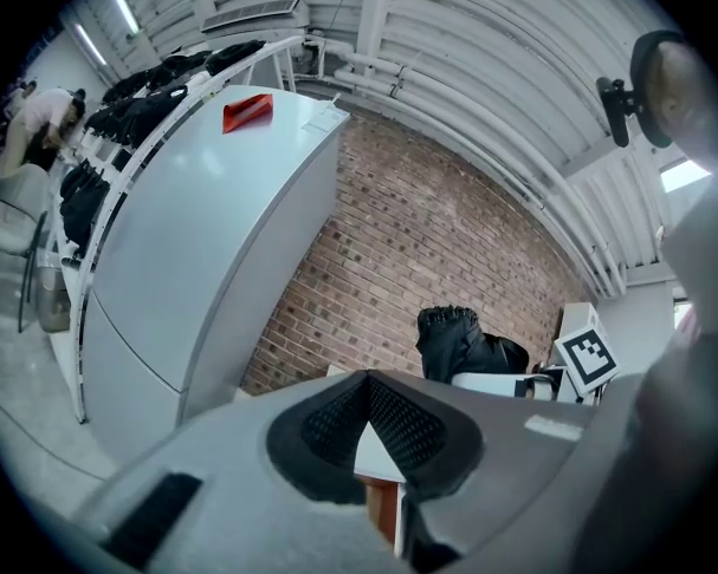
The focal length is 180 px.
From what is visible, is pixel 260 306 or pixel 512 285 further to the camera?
pixel 512 285

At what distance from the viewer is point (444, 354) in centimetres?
19.2

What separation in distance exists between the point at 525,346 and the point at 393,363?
1.11 m

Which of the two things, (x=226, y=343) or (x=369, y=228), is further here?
(x=369, y=228)

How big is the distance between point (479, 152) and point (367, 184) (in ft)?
3.03

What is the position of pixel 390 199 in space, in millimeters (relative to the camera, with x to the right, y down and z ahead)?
(197, -550, 1035)

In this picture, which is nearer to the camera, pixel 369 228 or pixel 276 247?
pixel 276 247

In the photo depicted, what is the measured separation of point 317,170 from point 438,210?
0.90 metres

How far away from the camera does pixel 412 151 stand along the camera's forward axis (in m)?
1.11

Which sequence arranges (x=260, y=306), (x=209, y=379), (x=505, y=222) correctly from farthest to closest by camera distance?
(x=505, y=222) > (x=260, y=306) > (x=209, y=379)

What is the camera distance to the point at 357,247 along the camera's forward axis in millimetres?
978

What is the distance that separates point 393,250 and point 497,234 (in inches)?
34.07

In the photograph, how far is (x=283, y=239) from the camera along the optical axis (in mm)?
514

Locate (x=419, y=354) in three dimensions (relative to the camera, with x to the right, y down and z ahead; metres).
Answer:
(0.341, 0.388, 0.949)

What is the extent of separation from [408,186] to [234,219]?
3.553ft

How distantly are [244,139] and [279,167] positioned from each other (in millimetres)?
148

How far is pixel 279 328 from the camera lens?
885 millimetres

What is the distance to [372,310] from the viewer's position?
0.95 meters

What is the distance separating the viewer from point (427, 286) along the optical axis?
3.272ft

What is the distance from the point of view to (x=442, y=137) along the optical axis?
1.11 meters

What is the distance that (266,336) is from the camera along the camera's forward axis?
873 mm

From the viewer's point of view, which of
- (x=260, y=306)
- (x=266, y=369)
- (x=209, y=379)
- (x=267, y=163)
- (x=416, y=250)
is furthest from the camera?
(x=416, y=250)

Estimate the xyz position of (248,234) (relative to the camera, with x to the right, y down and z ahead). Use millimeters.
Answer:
(-226, -108, 327)
